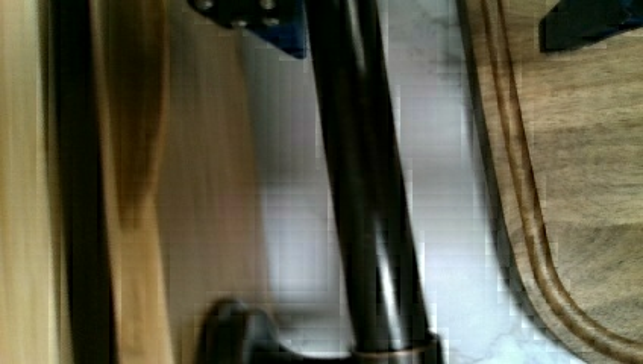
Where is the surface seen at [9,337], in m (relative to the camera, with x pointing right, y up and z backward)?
(-0.062, -0.031, -0.090)

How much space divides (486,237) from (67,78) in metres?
0.170

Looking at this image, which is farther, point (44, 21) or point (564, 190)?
point (564, 190)

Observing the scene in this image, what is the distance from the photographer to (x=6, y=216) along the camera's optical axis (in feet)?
0.304

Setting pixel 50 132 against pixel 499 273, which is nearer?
pixel 50 132

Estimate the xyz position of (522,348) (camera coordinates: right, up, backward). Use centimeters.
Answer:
(8.3, -7.3, -20.0)

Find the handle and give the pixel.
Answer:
[364,188]

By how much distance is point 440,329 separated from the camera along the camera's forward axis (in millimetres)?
205

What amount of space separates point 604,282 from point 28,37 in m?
0.205

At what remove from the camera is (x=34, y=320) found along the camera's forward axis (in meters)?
0.090

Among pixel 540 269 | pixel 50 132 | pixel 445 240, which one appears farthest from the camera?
pixel 445 240

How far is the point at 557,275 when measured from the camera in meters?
0.187

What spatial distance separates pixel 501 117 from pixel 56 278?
0.556ft

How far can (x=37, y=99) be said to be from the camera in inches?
3.74

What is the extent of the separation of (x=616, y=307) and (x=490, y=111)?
91 millimetres

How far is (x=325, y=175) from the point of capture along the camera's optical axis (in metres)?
0.220

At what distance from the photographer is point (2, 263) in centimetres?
9.2

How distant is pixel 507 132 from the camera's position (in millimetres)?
196
